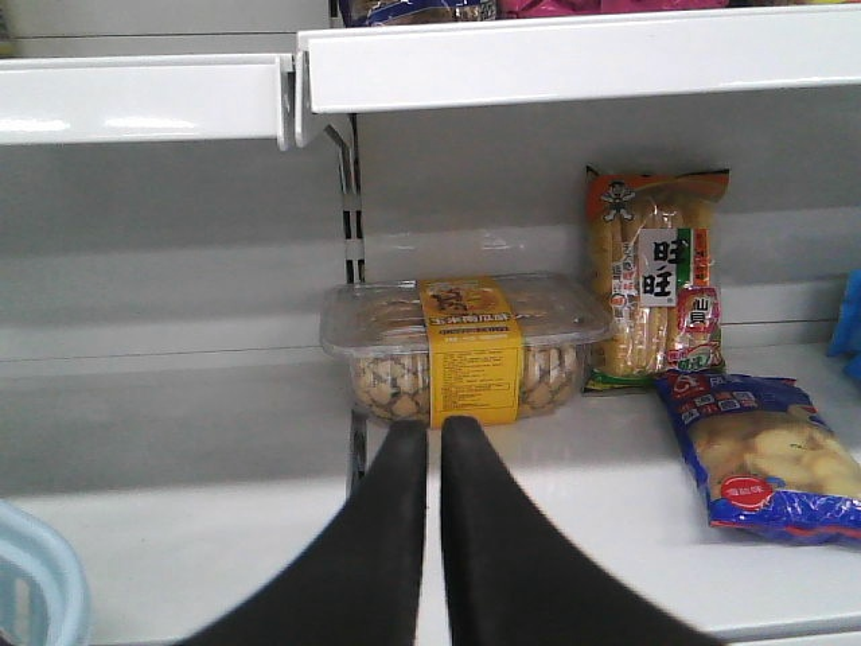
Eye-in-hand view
Would the basket at (43, 584) remain out ahead of the end effector after it moves 6 cm forward?
yes
What would it take, sideways and vertically, for the arm to point at the basket at (43, 584)? Answer in a sentence.
To face the basket at (43, 584) head-on, the hand should translate 15.7 cm left and 13.6 cm down.
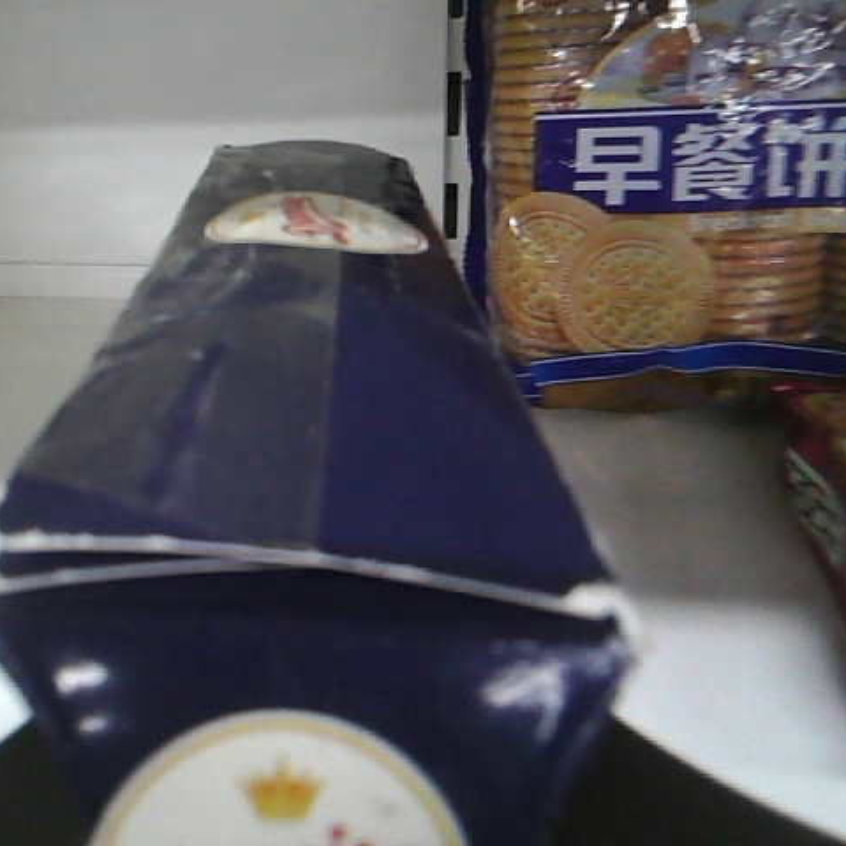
What would it take, sideways and vertically, for the arm to point at the cookie carton at (302, 600)? Answer in a sentence.
To face the cookie carton at (302, 600) head-on, the hand should translate 0.1 cm left and 3.5 cm up.
